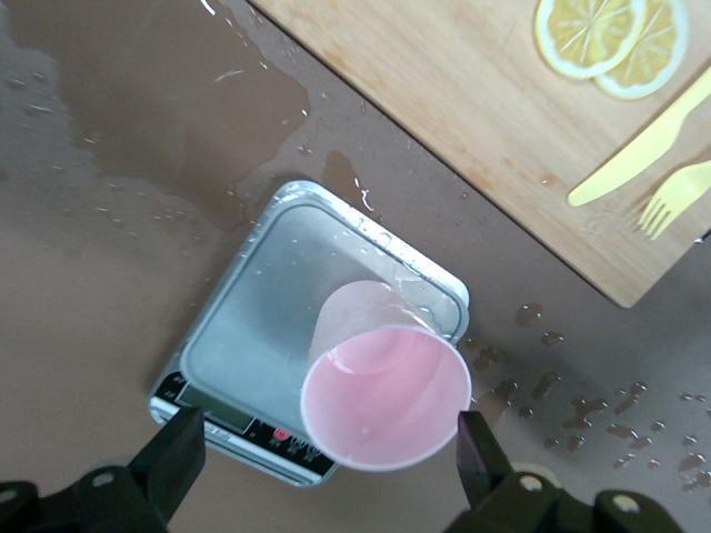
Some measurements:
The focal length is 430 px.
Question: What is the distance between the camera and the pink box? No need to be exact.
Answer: Not in this picture.

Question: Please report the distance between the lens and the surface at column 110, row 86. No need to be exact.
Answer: 10 in.

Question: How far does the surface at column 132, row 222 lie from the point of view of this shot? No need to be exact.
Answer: 11 in.

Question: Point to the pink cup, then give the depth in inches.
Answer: column 383, row 395, 10 in

